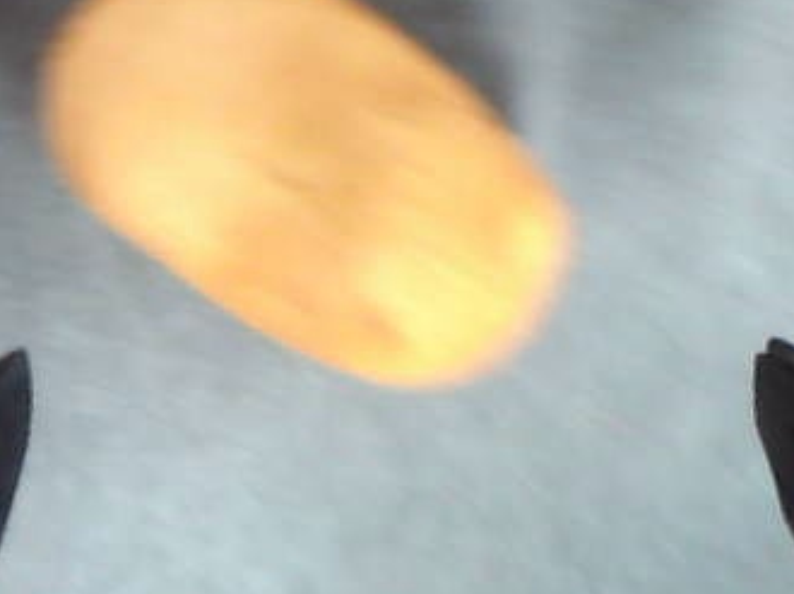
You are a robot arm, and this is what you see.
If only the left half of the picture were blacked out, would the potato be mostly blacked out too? Yes.
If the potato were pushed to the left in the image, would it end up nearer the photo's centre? No.
